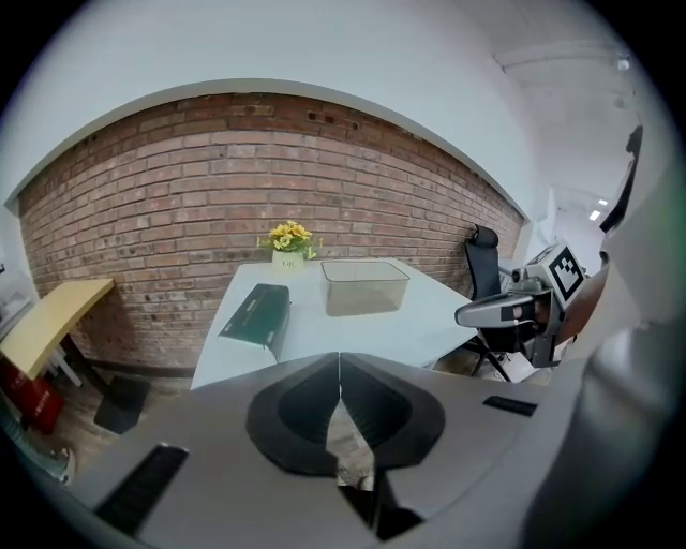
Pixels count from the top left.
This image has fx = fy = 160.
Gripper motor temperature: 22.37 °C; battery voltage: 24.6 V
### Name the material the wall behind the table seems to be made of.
Reddish brick.

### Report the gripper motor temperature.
The gripper motor temperature is 22.37 °C.

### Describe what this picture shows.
A wide-angle view from a gripper shows a white table with a green box, a clear bin and a pot of yellow flowers in front of a brick wall, with a chair to the right and a yellow-topped table to the left.

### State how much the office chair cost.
Can't tell from the photo.

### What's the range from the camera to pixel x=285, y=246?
21.7 inches

